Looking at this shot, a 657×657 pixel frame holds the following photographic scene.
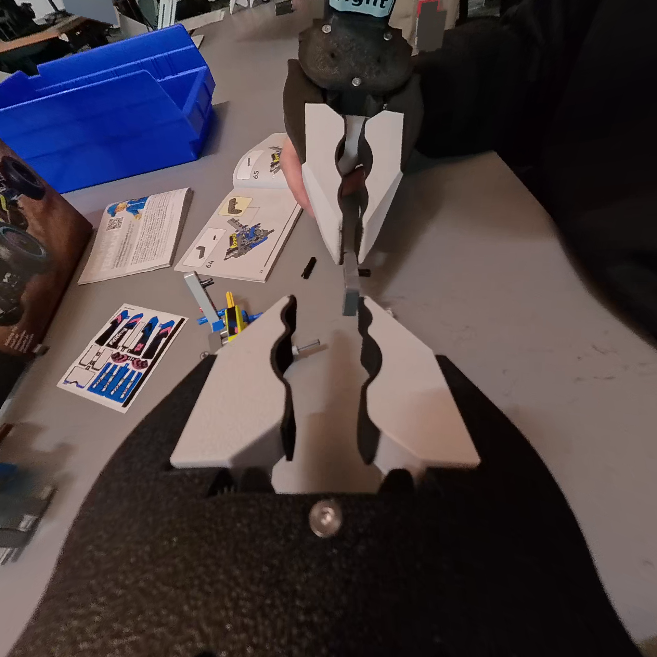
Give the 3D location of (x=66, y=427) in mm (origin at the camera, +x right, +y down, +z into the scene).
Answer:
(-190, 72, 201)

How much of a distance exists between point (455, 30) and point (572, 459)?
0.35m

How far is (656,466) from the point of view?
13.3cm

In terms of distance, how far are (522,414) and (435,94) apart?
285mm

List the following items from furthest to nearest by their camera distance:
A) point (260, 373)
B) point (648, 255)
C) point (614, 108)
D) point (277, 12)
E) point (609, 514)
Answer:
point (277, 12) → point (614, 108) → point (648, 255) → point (609, 514) → point (260, 373)

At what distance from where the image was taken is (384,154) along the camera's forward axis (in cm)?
17.5

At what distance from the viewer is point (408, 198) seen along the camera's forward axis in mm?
271

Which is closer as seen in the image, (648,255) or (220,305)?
(648,255)

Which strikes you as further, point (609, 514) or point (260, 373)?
point (609, 514)

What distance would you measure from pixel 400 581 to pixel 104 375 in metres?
0.26

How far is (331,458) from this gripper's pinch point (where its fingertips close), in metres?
0.09

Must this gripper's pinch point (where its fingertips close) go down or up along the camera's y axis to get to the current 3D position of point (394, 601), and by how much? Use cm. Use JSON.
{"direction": "down", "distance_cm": 5.5}

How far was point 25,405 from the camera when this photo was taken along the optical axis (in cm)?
21.7

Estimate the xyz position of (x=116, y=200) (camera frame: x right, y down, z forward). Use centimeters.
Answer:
(-28.8, -17.4, 37.4)

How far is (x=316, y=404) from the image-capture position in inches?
7.03

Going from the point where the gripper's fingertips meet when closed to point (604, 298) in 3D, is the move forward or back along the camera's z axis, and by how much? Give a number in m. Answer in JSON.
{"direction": "forward", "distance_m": 0.029}

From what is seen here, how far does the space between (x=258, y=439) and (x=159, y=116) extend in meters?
0.44

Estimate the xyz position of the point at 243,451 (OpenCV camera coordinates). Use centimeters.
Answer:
(-2.0, 2.9, 6.5)

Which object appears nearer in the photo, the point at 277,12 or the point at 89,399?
the point at 89,399

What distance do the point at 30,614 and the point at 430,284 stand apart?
1.005 ft

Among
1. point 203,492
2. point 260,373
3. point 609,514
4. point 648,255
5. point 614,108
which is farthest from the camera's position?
point 614,108

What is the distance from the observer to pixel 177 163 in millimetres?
395

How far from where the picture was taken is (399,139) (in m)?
0.18

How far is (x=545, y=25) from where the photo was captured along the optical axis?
23.7cm

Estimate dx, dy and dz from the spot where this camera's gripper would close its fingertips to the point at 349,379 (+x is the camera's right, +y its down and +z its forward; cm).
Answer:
(1.4, 4.9, 3.1)

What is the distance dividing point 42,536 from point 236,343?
0.19 meters

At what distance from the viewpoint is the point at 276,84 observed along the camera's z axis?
0.51m
